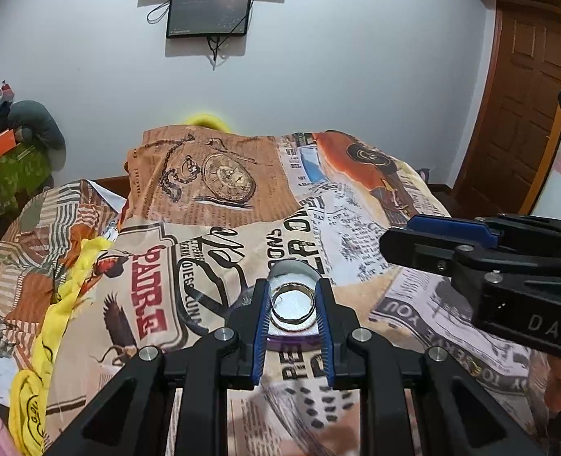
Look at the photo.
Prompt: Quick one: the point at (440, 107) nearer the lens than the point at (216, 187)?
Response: no

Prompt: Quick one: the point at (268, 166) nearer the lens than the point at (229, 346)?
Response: no

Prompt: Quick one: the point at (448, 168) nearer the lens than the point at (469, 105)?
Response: no

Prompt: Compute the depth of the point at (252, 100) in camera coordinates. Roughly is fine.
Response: 1.2 m

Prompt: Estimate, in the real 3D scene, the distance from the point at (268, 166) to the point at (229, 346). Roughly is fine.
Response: 0.6 m

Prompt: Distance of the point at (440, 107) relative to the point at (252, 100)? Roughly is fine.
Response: 1.4 m

